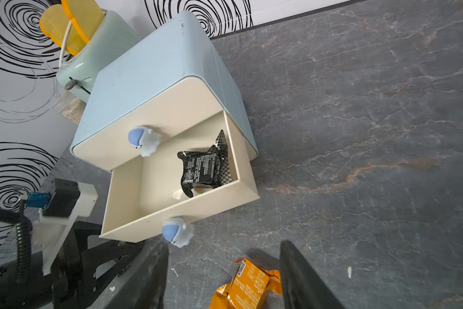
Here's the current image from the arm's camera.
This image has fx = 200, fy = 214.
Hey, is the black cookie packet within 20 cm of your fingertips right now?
yes
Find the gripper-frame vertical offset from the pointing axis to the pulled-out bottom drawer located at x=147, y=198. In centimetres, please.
Shift 11.1 cm down.
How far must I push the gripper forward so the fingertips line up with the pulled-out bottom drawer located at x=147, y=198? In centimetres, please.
About 14.6 cm, forward only.
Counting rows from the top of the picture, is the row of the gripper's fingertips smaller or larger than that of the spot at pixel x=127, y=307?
The row number is smaller for the gripper's fingertips.
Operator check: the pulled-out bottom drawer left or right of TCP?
It's left for the pulled-out bottom drawer.
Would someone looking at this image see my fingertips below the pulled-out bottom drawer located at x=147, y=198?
Yes.
